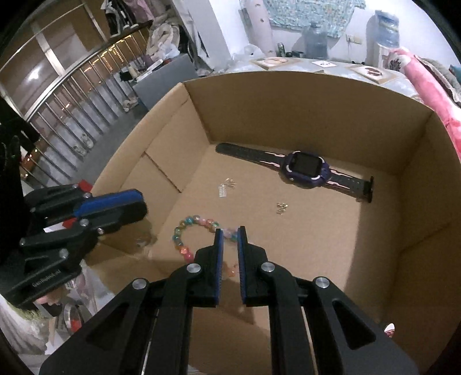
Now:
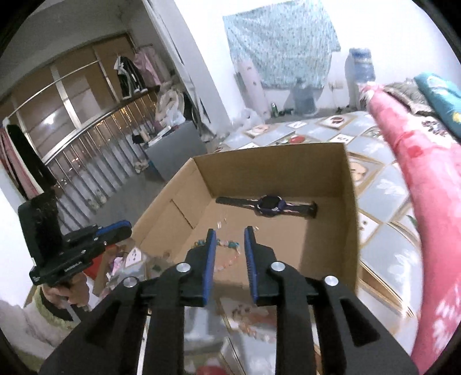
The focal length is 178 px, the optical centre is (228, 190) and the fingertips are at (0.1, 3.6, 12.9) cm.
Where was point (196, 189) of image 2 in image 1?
[186, 131]
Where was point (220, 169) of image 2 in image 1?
[224, 100]
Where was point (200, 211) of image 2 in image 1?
[192, 166]
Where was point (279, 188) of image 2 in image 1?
[317, 143]
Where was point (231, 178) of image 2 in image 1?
[241, 117]
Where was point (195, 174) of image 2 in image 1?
[185, 107]
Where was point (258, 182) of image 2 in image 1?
[284, 129]
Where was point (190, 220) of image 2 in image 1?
[175, 181]
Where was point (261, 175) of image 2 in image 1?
[288, 118]
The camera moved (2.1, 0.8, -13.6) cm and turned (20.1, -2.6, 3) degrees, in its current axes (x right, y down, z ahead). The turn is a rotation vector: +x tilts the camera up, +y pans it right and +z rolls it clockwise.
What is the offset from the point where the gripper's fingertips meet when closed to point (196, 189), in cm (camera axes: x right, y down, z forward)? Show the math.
In image 1: (186, 131)
Lens distortion: small
Without the rotation = (186, 131) rotated by (-20.1, 2.6, -3) degrees = (195, 198)
Parallax in y = 198 - 189 = 9 px, too small to triangulate
Depth: about 37.0 cm
Right of the camera = (x - centre x) * depth / focal length = (196 - 228) * 37.0 / 178 = -6.7 cm
Down from the camera = (y - centre y) * depth / focal length = (189 - 190) * 37.0 / 178 = -0.2 cm
Offset = (right, down, depth) - fingertips = (-6.7, -0.2, 37.0) - (0.1, 3.6, 12.9) = (-6.8, -3.8, 24.1) cm
Would the fingertips close on that exact spot? no
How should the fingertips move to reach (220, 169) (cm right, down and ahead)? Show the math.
In image 1: (224, 100)
Lens distortion: small
Without the rotation = (224, 100) rotated by (-20.1, 2.6, -3) degrees = (229, 169)
Parallax in x = 229 - 220 = 9 px, too small to triangulate
Depth: about 36.3 cm
Right of the camera = (x - centre x) * depth / focal length = (220 - 228) * 36.3 / 178 = -1.6 cm
Down from the camera = (y - centre y) * depth / focal length = (169 - 190) * 36.3 / 178 = -4.3 cm
Offset = (right, down, depth) - fingertips = (-1.6, -4.3, 36.3) - (0.1, 3.6, 12.9) = (-1.7, -7.9, 23.4) cm
Would the fingertips close on that exact spot? no
